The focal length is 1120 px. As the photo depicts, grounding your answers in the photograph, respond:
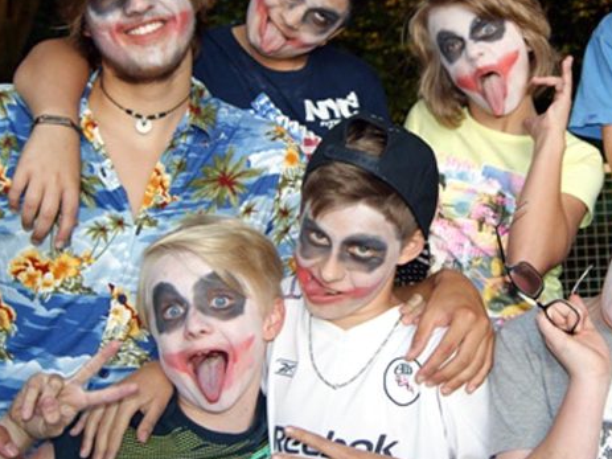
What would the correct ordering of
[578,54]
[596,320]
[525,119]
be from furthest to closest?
[578,54], [525,119], [596,320]

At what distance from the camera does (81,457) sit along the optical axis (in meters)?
2.34

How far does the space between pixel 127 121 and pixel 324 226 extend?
56 cm

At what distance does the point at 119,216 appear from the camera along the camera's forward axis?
2503 millimetres

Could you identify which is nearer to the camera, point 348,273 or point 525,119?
point 348,273

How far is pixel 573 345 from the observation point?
212 cm

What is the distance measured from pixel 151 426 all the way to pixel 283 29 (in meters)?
1.35

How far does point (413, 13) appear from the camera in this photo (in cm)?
324

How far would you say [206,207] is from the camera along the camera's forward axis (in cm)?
255

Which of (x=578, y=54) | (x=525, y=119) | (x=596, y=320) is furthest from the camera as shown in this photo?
(x=578, y=54)

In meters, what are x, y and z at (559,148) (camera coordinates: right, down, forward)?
(0.62, -0.20, 2.72)

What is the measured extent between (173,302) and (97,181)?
34 cm

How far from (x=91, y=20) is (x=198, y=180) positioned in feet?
1.54

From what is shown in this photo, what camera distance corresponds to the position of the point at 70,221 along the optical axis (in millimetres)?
2406

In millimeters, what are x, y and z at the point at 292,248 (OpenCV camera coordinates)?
(-30, 43, 2643)

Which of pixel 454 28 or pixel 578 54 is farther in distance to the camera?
pixel 578 54

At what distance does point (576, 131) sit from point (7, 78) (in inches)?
232

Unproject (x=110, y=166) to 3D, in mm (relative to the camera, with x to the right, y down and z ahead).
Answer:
(-437, -143, 2554)

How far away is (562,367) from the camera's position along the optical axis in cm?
226

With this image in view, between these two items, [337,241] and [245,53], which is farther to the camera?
[245,53]

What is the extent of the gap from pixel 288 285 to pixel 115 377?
1.43ft

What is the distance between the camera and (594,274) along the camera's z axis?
5.93 meters

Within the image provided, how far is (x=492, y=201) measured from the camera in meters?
2.90
